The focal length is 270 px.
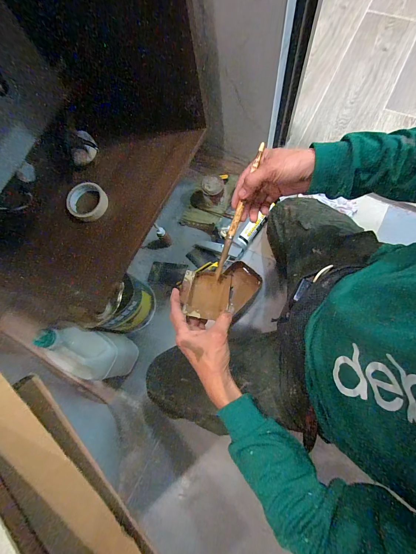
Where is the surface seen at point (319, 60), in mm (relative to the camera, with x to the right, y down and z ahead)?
(418, -808, 1000)

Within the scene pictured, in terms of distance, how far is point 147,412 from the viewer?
0.792 meters

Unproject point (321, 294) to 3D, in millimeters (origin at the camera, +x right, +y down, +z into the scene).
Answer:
(191, 30, 450)

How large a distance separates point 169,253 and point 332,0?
1.200m

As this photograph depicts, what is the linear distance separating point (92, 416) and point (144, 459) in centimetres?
18.5

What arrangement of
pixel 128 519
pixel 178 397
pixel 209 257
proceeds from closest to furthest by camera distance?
pixel 128 519, pixel 178 397, pixel 209 257

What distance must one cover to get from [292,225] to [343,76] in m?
0.693

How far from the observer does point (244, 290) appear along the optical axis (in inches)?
31.72

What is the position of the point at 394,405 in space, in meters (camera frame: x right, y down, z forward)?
(0.191, 0.131, 0.274)

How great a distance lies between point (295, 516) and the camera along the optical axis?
302 mm

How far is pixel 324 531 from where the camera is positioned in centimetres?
28.4

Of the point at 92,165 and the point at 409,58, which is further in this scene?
the point at 409,58

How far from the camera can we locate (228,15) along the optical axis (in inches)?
21.23

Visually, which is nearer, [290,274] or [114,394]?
[290,274]

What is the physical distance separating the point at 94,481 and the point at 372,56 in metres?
1.437

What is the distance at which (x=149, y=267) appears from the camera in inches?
34.41

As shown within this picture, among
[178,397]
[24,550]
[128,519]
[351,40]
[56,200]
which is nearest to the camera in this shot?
[24,550]

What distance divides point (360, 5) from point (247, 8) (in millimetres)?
934

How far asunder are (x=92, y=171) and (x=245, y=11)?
0.490 metres

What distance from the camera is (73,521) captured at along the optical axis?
0.979ft

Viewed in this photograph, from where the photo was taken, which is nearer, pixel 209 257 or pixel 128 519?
pixel 128 519

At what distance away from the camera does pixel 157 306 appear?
0.868m

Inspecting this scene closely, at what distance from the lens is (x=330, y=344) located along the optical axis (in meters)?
0.405
